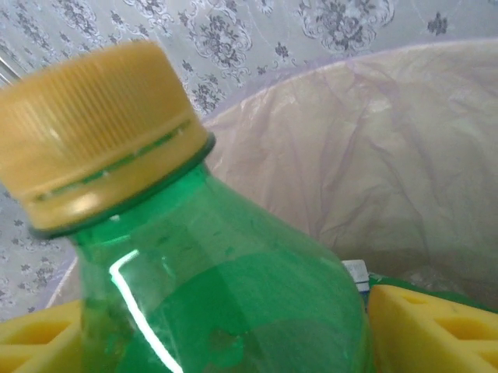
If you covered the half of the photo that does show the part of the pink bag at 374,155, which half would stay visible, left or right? left
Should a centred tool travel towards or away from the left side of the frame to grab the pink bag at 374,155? away from
